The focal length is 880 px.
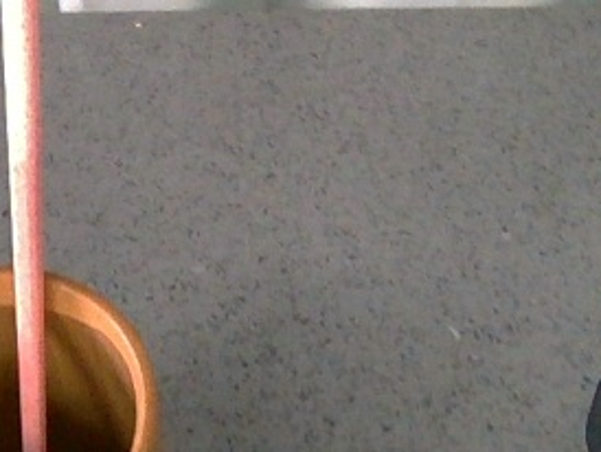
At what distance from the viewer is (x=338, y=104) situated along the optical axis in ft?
1.453

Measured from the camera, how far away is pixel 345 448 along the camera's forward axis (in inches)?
13.03

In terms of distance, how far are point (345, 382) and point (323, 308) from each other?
0.035m

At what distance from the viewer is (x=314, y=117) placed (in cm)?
43.7

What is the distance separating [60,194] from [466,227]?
183 millimetres

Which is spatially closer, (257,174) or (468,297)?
(468,297)

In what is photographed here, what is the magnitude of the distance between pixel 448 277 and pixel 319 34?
0.164 m

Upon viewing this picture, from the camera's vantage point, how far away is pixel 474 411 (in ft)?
1.128

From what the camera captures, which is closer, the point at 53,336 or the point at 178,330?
the point at 53,336

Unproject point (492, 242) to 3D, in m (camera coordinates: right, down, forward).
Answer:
(0.080, 0.007, 0.395)

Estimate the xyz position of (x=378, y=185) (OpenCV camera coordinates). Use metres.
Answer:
(0.034, -0.019, 0.411)

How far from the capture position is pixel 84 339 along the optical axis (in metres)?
0.220

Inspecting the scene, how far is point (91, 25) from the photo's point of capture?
0.474m

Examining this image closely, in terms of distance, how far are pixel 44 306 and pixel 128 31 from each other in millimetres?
288

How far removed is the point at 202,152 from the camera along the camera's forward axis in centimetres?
41.9

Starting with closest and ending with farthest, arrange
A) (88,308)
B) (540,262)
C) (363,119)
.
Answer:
(88,308) → (540,262) → (363,119)

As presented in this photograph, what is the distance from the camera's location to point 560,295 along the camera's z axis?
0.380m

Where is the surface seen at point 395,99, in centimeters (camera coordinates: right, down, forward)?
(4.6, -6.3, 44.7)

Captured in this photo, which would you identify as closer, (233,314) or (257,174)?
(233,314)

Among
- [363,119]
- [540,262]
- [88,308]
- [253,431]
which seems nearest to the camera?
[88,308]

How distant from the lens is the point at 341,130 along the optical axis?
43.2 centimetres

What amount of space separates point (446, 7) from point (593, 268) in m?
0.177

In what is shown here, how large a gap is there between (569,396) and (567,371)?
0.010 m
